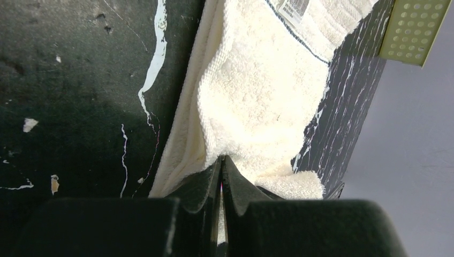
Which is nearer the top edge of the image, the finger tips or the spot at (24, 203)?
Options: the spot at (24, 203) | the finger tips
the finger tips
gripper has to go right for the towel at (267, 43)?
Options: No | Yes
Yes
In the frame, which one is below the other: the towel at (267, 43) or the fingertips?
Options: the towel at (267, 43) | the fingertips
the fingertips
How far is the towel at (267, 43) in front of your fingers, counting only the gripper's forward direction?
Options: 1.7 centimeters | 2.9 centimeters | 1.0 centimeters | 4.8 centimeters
4.8 centimeters
